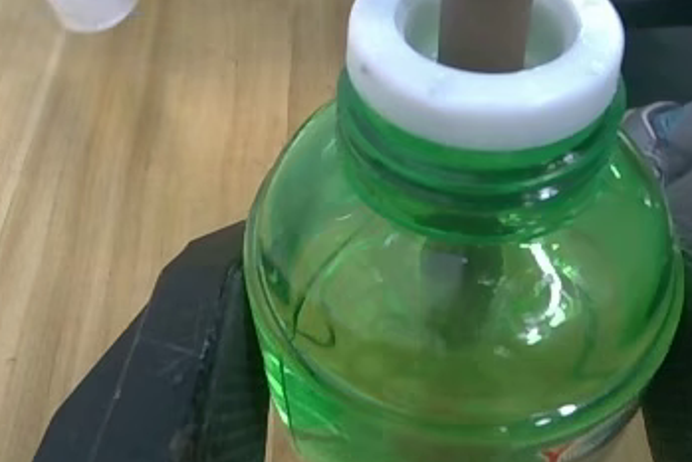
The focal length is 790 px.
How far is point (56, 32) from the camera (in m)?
0.25
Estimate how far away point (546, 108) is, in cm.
5.8
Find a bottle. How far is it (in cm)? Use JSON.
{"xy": [464, 264], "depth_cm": 6.6}
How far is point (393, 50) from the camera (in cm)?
6.1
